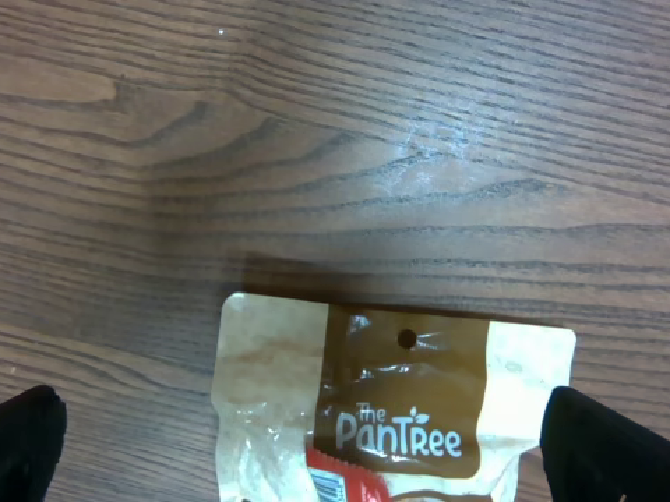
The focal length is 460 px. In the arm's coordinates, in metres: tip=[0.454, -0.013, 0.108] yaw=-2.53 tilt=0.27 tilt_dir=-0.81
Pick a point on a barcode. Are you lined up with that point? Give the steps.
Barcode: pixel (327, 480)
Spot straight below the gripper: (304, 281)
Offset right in the image ≈ 0.012 m
Offset up in the image ≈ -0.083 m
Image right, in the arm's axes = (cos(yaw), sin(yaw)) = (cos(-2.53), sin(-2.53)) = (-0.819, -0.574)
Image up, in the arm's axes = (-sin(yaw), cos(yaw)) = (0.574, -0.819)
Move = offset right × image right + offset up × image up = 0.012 × (-0.819, -0.574) + (-0.083) × (0.574, -0.819) = (-0.057, 0.061) m
New position = tip + move = (0.454, -0.013) + (-0.057, 0.061) = (0.397, 0.048) m
Distance to move = √((-0.057)² + 0.061²) = 0.083 m
Lined up (within 0.02 m)? 0.083 ≥ 0.02, so no
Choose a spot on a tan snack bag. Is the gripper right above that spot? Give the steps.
Tan snack bag: pixel (411, 392)
Spot straight below the gripper: (304, 281)
Offset right in the image ≈ 0.047 m
Offset up in the image ≈ -0.043 m
Image right, in the arm's axes = (cos(yaw), sin(yaw)) = (cos(-2.53), sin(-2.53)) = (-0.819, -0.574)
Image up, in the arm's axes = (-sin(yaw), cos(yaw)) = (0.574, -0.819)
Move = offset right × image right + offset up × image up = 0.047 × (-0.819, -0.574) + (-0.043) × (0.574, -0.819) = (-0.063, 0.008) m
New position = tip + move = (0.454, -0.013) + (-0.063, 0.008) = (0.391, -0.005) m
Distance to move = √((-0.063)² + 0.008²) = 0.064 m
Lined up (within 0.02 m)? 0.064 ≥ 0.02, so no
